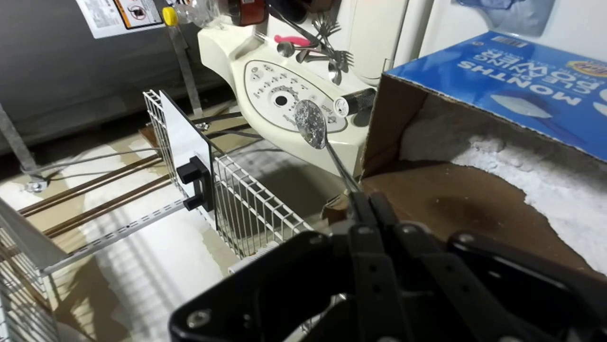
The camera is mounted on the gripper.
The image puts the surface at (27, 154) at a depth of 1.021 m.
The actual distance between the surface at (122, 189) and the surface at (593, 243) is close to 1.077 m.
The Euclidean distance from the surface at (27, 154) to the surface at (3, 25) measures 0.351 m.
Looking through the camera, the surface at (510, 23) is about 0.478 m away.
